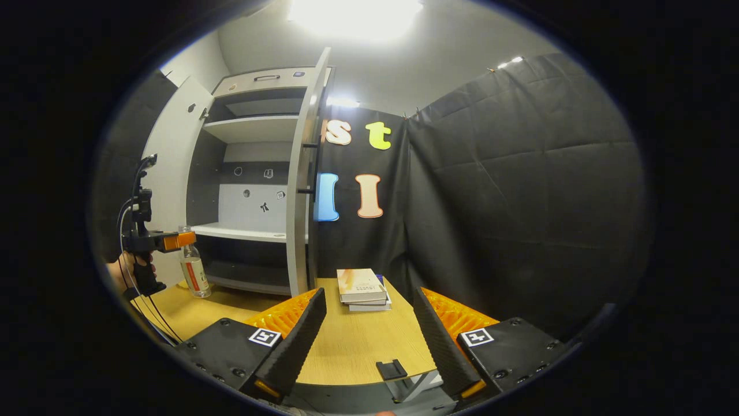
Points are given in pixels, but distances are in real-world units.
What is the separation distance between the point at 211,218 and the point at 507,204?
1309 millimetres

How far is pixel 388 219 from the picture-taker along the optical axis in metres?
1.234

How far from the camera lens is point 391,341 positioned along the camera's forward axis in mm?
496

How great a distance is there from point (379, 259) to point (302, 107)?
111.3 centimetres

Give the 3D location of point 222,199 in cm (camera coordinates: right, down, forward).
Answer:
(-72.5, -7.5, 69.9)

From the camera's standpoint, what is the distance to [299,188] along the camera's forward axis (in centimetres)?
34.1

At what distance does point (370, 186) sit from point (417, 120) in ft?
2.273

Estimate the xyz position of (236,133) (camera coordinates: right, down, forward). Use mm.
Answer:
(-575, -389, 574)

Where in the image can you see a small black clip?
(391,368)

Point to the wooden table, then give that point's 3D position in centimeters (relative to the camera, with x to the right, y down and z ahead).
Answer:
(346,346), at (-7.5, 50.7, 45.5)

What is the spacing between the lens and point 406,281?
1.176 metres

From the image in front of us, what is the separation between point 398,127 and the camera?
1320mm

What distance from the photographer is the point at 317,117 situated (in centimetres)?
52.1

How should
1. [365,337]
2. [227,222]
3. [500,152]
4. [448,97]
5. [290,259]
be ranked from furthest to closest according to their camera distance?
[448,97]
[227,222]
[500,152]
[365,337]
[290,259]

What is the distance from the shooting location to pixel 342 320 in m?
0.618

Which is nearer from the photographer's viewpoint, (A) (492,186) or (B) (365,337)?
(B) (365,337)

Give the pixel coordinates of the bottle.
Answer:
(194, 274)

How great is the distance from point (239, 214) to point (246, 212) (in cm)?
4.1

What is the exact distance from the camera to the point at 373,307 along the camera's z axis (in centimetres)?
70.3

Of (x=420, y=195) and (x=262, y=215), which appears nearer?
(x=262, y=215)
